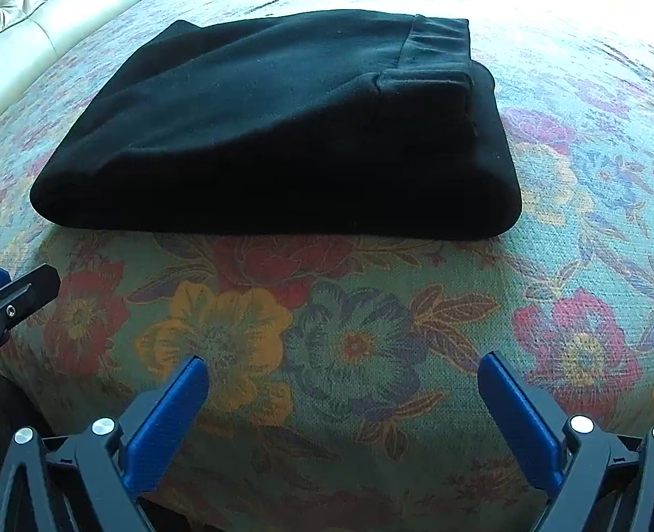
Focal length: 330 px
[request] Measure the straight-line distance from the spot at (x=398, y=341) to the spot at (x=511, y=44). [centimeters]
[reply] 37.4 cm
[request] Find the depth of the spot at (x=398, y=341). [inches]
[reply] 5.1 in
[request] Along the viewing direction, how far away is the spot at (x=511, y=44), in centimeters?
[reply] 27.7 cm
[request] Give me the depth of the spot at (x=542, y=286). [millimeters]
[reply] 131 mm
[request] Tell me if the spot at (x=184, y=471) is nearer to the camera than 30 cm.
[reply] Yep
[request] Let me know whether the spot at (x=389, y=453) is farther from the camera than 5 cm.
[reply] Yep
